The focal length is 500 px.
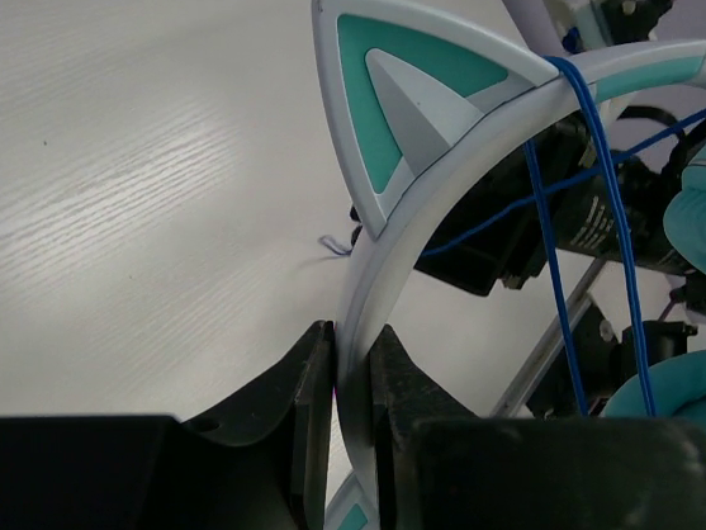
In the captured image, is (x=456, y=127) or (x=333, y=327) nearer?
(x=456, y=127)

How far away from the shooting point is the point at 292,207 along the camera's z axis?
1.457 feet

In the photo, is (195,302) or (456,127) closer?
(456,127)

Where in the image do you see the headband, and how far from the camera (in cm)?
(392, 239), 11.2 cm

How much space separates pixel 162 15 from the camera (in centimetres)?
41.8

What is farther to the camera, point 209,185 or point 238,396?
point 209,185

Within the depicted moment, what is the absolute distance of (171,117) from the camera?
0.403m

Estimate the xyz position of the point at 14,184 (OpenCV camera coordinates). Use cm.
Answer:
(-22.4, -5.3, 33.6)

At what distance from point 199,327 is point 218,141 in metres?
0.157

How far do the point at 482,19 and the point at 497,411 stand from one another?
0.501 metres

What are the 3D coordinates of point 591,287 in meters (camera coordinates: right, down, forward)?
(0.320, 0.030, 0.652)

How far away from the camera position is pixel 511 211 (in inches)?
10.02

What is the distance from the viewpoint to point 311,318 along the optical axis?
43.0cm

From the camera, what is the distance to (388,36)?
0.339 ft

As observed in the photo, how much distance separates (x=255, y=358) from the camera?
0.397 meters

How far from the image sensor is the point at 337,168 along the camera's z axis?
1.572ft

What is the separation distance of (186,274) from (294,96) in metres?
0.200

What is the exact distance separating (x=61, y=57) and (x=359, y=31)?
1.168 ft
